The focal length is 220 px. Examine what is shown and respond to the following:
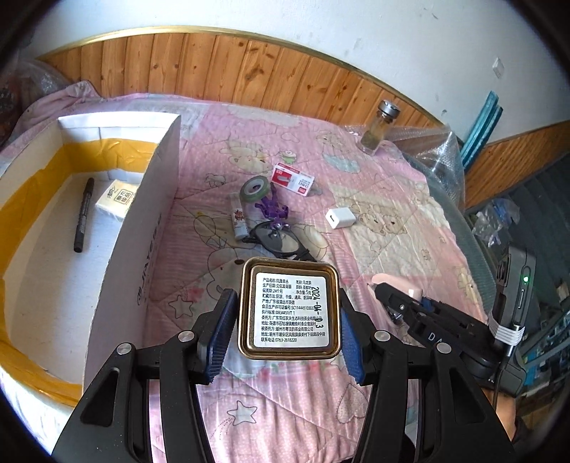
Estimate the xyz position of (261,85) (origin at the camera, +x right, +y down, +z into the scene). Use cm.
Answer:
(-6.8, -43.4, 54.9)

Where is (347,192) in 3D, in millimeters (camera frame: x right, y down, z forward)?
(129, -81, 442)

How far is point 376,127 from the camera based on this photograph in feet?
1.905

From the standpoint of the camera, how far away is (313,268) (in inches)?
4.07

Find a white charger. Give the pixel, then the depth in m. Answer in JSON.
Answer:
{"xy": [340, 217], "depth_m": 0.351}

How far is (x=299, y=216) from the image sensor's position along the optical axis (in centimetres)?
34.8

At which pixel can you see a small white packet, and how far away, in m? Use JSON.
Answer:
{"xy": [116, 199], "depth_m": 0.225}

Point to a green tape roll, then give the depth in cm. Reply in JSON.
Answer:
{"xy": [254, 186], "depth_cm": 34.8}

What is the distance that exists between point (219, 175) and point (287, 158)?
0.163m

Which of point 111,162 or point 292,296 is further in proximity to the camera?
point 111,162

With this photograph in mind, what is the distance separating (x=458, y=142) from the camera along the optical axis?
0.762 m

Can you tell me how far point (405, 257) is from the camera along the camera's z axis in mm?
376

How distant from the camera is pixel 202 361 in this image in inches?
2.55

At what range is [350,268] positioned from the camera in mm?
317

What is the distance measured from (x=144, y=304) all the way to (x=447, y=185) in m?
1.128

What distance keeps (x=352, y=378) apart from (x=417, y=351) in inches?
7.57

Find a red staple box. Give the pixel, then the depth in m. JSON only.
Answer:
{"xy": [292, 178], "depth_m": 0.366}

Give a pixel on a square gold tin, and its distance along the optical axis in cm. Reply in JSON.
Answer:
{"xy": [288, 309], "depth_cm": 9.1}

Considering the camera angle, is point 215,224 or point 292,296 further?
point 215,224

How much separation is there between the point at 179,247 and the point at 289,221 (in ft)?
0.541

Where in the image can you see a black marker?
[82, 216]

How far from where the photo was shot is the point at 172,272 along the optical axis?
22.6 centimetres

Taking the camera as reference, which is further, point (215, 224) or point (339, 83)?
point (339, 83)
